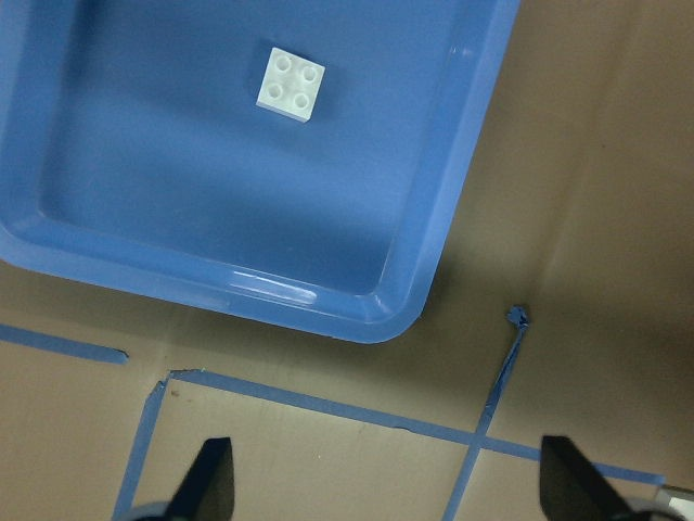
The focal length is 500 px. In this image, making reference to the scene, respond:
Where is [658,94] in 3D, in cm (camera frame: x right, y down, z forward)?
(22.6, -12.1, 36.8)

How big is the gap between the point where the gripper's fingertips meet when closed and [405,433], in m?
0.225

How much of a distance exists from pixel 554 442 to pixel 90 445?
0.980 ft

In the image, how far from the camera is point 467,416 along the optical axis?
0.382 meters

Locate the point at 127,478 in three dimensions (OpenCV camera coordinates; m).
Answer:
(-0.149, 0.145, 0.332)

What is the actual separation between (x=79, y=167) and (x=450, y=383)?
0.938 feet

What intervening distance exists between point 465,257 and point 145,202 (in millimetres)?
215

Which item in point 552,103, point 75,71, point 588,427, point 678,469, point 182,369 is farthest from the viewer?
point 678,469

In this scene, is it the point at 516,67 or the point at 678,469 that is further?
the point at 678,469

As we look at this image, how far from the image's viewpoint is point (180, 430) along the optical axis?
0.334m

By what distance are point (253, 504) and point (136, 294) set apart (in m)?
0.170

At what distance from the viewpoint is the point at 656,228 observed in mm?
389

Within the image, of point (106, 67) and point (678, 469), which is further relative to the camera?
point (678, 469)

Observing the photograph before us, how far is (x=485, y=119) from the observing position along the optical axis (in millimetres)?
342

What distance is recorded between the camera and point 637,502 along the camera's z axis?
436mm

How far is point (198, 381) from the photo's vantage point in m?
0.331

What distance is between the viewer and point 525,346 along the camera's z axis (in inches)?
15.04

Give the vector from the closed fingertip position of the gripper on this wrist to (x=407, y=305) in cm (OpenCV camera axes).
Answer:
(2.4, -2.9, 16.3)

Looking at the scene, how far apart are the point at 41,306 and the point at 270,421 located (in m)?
0.162

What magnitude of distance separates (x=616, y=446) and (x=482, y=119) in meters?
0.301

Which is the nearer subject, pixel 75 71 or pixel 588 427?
pixel 75 71

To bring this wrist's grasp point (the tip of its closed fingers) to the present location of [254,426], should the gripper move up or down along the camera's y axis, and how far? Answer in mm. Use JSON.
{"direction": "down", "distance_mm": 56}

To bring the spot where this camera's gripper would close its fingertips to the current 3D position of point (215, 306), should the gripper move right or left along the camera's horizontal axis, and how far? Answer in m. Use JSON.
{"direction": "left", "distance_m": 0.092}

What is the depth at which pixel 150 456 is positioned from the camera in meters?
0.333

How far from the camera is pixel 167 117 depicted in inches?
11.67

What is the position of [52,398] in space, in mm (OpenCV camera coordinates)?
(-186, 87, 312)

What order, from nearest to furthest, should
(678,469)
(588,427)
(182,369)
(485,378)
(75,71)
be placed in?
1. (75,71)
2. (182,369)
3. (485,378)
4. (588,427)
5. (678,469)
